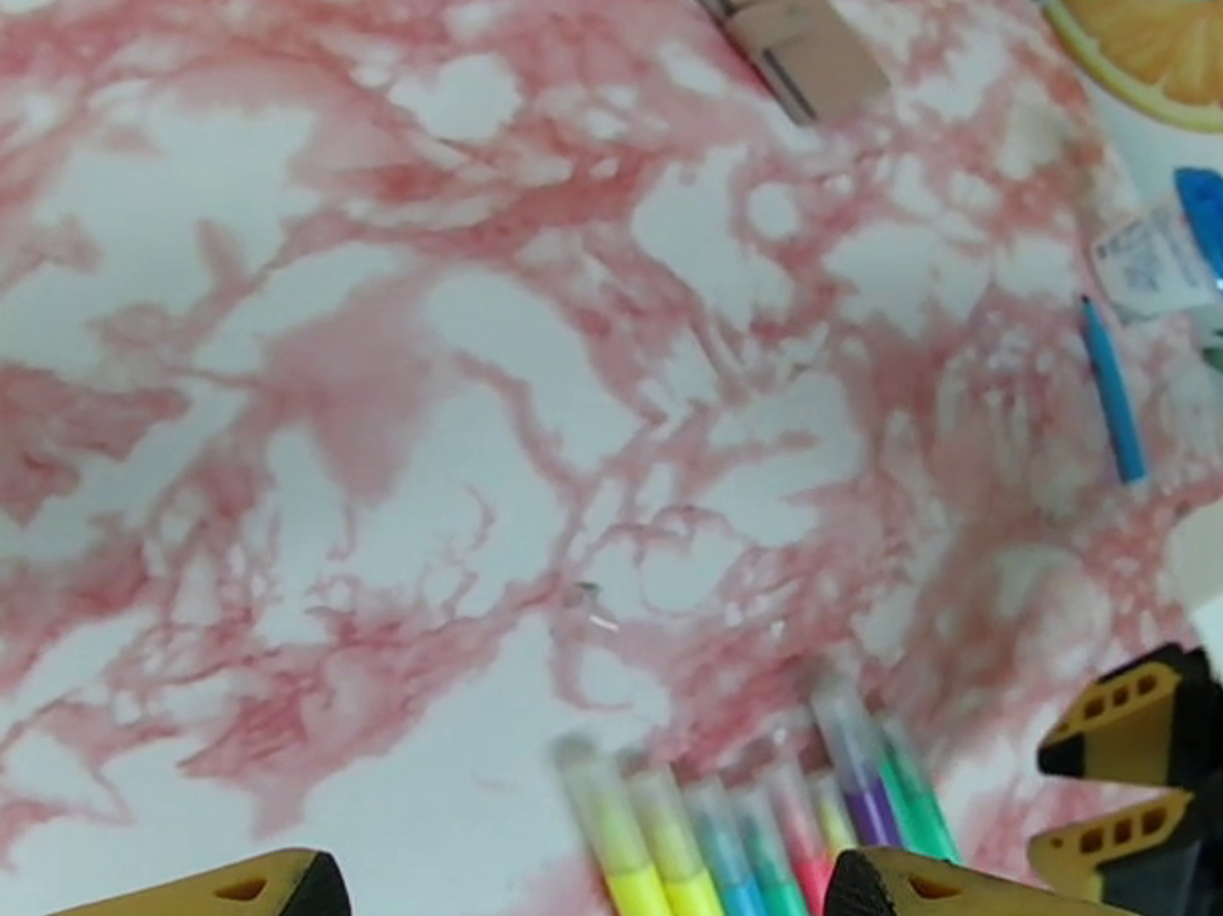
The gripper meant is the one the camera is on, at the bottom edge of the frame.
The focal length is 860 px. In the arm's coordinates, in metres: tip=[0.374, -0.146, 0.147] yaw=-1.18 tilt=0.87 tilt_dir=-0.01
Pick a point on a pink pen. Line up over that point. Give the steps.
Pink pen: at (786, 786)
Where the gripper would land: (369, 800)
Error right in the image: about 0.134 m
Error up in the image: about 0.001 m
Image right, in the arm's axes = (cos(yaw), sin(yaw)) = (cos(-1.18), sin(-1.18)) = (0.381, -0.925)
Image up, in the arm's axes = (-sin(yaw), cos(yaw)) = (0.925, 0.381)
Move = error right * image right + error up * image up = 0.134 * (0.381, -0.925) + 0.001 * (0.925, 0.381) = (0.052, -0.124) m
New position = tip + move = (0.374, -0.146) + (0.052, -0.124) = (0.426, -0.270) m
Distance to move = sqrt(0.052^2 + (-0.124)^2) = 0.134 m
Already lined up (within 0.02 m)? 0.134 >= 0.02, so no
